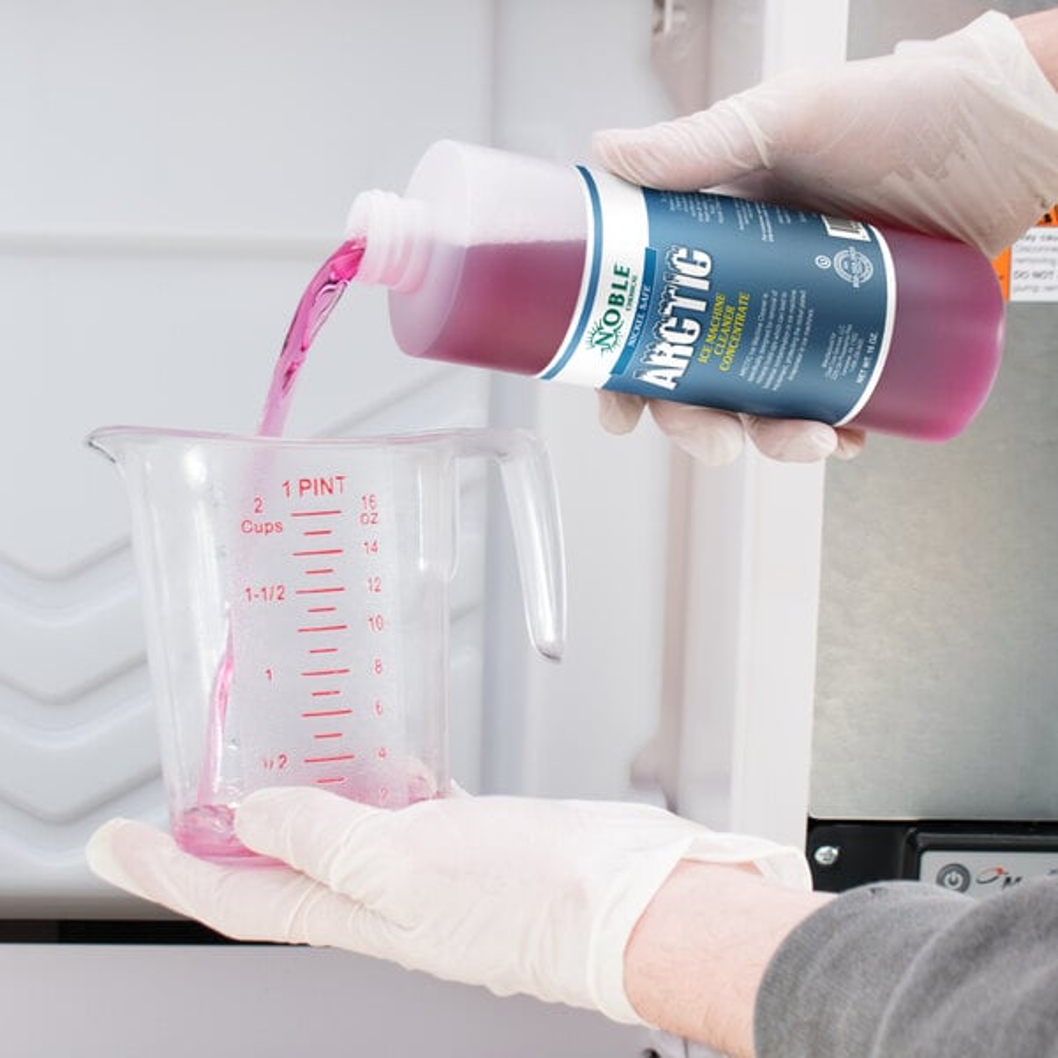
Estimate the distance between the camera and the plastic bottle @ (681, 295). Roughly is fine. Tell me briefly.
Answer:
Depth: 62 centimeters.
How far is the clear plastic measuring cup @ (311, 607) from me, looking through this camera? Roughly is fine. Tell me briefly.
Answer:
About 63 centimeters.
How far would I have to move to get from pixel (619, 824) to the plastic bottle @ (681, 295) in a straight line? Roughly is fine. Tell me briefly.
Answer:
Straight line: 15 centimeters.
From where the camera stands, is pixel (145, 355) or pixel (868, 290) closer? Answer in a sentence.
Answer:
Pixel (868, 290) is closer.
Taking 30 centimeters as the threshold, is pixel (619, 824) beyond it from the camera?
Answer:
Yep
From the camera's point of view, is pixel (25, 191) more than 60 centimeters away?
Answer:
Yep
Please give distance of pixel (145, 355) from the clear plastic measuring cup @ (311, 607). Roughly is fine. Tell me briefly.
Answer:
Estimated: 23 centimeters.
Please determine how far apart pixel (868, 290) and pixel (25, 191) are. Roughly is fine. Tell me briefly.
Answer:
roughly 33 centimeters
